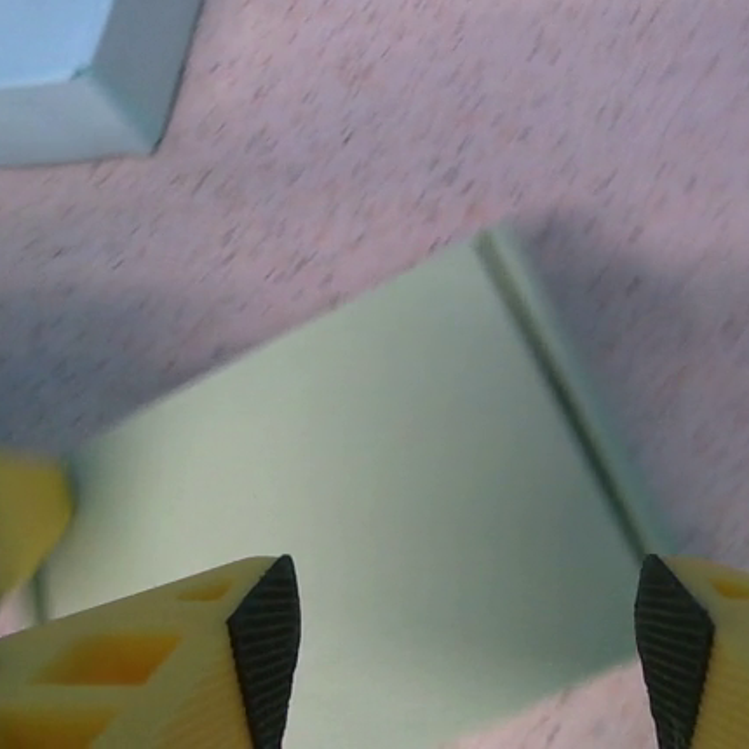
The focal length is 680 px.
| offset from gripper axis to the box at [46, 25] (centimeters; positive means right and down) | [-15.2, -6.6] |
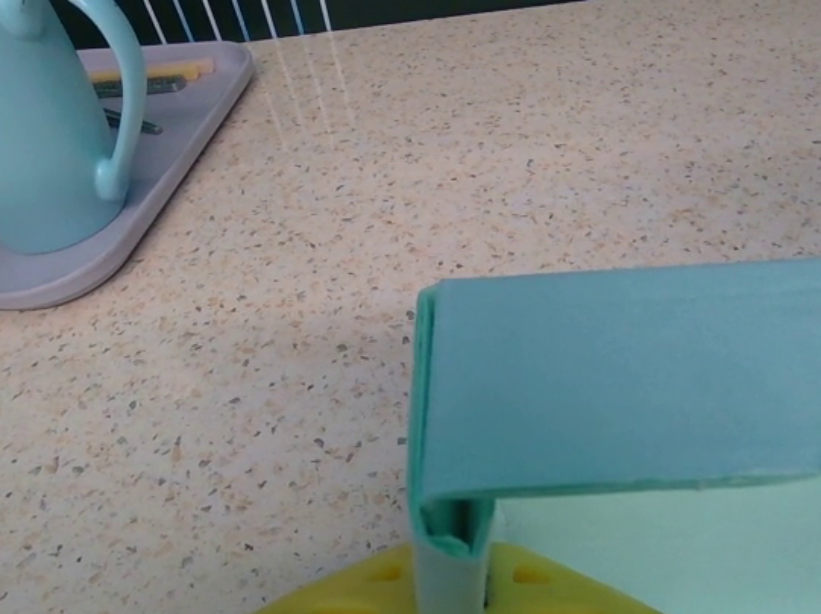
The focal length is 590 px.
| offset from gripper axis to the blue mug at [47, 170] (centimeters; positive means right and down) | [-16.1, -3.6] |
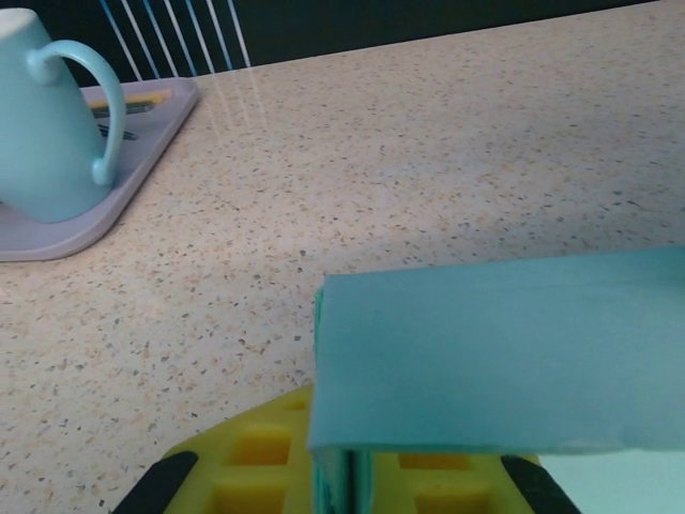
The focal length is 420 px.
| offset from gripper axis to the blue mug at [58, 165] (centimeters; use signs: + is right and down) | [-17.0, -1.1] |
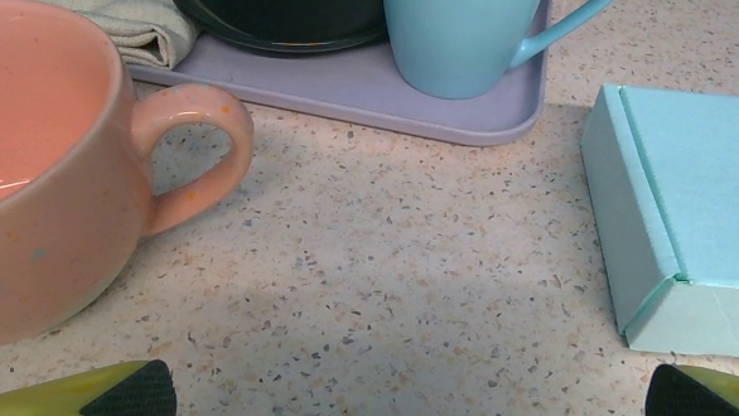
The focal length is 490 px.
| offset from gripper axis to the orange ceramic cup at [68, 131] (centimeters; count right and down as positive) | [-12.8, -1.7] |
